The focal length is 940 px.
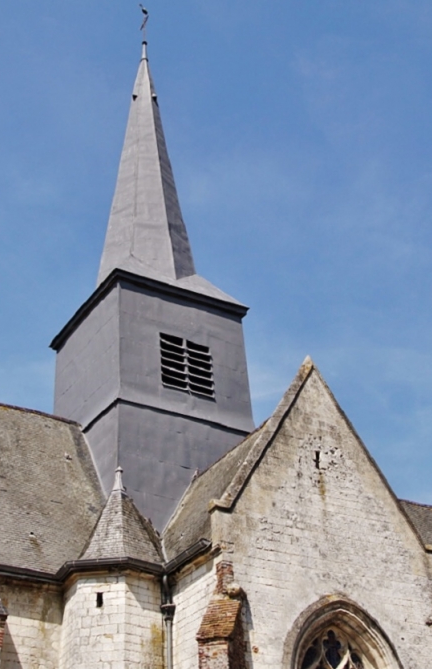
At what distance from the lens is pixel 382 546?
1629 centimetres

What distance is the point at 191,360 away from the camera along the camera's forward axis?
2119cm

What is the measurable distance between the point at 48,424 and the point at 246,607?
7.68 metres

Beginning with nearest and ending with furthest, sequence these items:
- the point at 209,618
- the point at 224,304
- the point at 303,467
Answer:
the point at 209,618 → the point at 303,467 → the point at 224,304

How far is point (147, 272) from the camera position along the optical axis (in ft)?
72.5

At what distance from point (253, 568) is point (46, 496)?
16.5ft

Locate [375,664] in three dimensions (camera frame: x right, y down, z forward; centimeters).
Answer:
(262, 542, 1531)

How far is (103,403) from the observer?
19.9 metres

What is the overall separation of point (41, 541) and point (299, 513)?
457 cm

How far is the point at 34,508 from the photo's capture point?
56.6 ft

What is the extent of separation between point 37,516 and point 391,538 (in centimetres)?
638

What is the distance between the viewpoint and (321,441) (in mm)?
16616

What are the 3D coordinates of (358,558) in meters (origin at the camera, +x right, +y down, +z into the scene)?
(2.41, 3.79, 15.84)

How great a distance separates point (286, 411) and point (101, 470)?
15.4 feet

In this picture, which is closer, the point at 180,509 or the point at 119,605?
the point at 119,605

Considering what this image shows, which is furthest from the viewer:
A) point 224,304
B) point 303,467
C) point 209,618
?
point 224,304

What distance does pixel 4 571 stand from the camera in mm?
15092

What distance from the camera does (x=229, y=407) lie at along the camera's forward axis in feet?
69.1

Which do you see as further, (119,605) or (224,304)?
(224,304)

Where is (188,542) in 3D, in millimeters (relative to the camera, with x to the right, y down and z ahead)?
(-456, 3458, 15506)

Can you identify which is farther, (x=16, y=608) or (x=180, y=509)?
(x=180, y=509)

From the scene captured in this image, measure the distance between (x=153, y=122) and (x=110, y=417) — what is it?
35.2 ft

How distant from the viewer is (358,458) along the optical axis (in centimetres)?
1695
